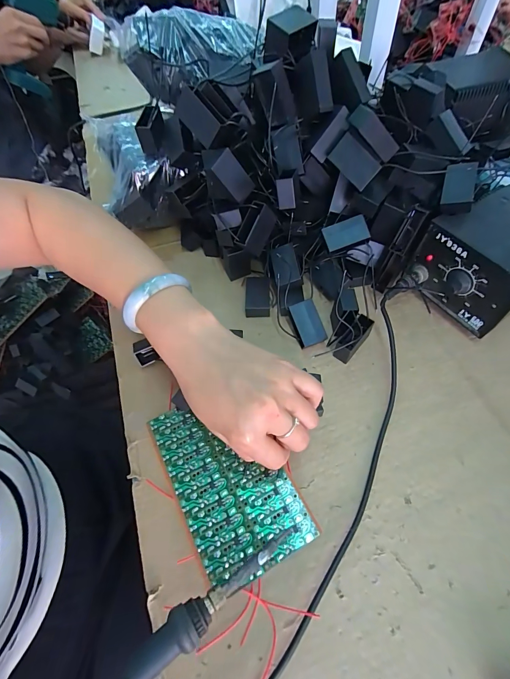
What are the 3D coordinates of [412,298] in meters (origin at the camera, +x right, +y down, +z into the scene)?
(0.195, -0.049, 0.374)

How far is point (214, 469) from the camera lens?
0.28 metres

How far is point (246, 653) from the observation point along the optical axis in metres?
0.22

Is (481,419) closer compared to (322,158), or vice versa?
(481,419)

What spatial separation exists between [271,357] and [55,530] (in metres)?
0.30

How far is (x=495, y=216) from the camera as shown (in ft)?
1.00

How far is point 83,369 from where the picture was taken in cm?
82.3

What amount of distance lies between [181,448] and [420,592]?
0.23 metres

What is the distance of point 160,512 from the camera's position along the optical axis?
0.28 meters

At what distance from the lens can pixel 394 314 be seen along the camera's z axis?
0.36 m

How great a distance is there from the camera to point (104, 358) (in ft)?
2.78

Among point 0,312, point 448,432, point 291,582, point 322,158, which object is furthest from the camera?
point 0,312

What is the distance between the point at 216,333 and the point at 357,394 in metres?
0.17

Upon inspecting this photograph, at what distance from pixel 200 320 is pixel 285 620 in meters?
0.23

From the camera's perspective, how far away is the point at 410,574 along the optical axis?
237 millimetres

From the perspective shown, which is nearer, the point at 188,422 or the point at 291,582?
the point at 291,582

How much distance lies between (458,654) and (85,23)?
4.143ft

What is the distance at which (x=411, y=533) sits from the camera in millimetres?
251

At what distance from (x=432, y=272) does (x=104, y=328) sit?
2.529ft

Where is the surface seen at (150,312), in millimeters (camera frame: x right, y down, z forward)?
(-78, -20, 253)

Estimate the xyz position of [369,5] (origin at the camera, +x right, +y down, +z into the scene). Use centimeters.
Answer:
(16.3, -46.0, 43.7)

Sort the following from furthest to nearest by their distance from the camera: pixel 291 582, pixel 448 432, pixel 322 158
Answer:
pixel 322 158 > pixel 448 432 > pixel 291 582

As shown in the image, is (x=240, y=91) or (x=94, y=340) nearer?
(x=240, y=91)
